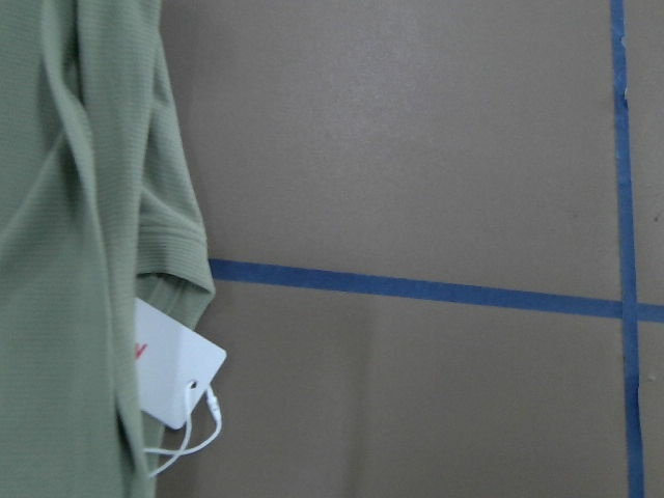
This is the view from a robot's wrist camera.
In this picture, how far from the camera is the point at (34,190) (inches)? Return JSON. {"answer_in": 8.5}
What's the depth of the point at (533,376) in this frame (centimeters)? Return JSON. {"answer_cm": 25.5}
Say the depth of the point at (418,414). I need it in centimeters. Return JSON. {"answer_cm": 23.9}
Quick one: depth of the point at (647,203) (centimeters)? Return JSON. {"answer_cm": 28.9}
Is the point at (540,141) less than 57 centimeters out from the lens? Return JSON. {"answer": true}
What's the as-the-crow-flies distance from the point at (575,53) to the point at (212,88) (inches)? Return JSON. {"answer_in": 8.8}
